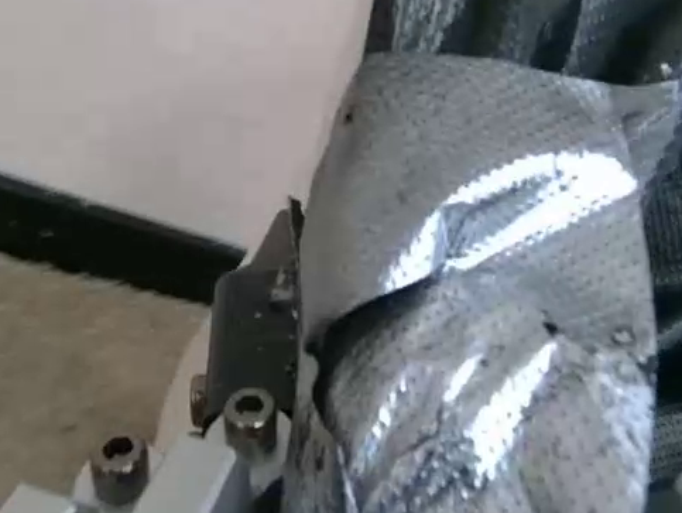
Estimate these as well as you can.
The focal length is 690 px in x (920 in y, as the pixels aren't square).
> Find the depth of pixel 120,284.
About 55.7 cm from the camera.
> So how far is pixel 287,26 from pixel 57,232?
I get 21.6 cm.
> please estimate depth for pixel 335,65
Estimated at 50.5 cm.
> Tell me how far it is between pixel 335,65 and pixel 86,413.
Looks like 26.0 cm.
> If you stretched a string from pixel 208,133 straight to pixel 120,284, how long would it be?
Straight line: 12.7 cm.
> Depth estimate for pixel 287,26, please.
About 47.8 cm from the camera.
